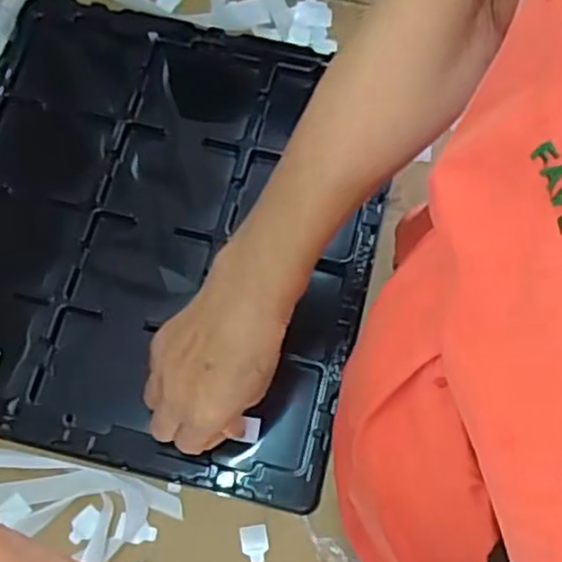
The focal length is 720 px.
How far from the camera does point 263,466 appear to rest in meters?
0.492

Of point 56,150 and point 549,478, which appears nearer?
point 549,478

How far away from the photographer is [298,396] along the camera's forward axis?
1.702 ft

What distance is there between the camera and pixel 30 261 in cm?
55.5

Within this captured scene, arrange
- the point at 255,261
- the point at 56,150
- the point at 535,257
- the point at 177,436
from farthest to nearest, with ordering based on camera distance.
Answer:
the point at 56,150
the point at 177,436
the point at 255,261
the point at 535,257

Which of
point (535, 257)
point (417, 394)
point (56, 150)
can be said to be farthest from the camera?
point (56, 150)

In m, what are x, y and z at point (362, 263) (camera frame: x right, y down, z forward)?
(0.061, -0.012, 0.553)

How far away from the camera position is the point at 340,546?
1.541 feet

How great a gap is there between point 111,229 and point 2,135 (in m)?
0.125

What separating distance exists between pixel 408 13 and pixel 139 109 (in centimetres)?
30.7

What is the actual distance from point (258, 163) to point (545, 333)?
41.0 centimetres

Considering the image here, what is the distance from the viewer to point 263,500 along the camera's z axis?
0.486 metres

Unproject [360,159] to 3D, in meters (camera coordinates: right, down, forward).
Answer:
(0.042, -0.062, 0.389)

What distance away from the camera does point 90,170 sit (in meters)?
0.591

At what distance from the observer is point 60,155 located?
59.2cm

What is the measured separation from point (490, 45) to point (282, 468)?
292 millimetres

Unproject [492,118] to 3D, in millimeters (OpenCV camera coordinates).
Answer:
(66, -50, 233)

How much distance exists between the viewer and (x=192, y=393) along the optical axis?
0.434 metres

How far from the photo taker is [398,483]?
12.42 inches

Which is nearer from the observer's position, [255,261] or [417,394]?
[417,394]

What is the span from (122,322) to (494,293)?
360 mm

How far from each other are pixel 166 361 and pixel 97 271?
5.44 inches

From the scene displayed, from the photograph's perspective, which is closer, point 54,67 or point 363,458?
point 363,458
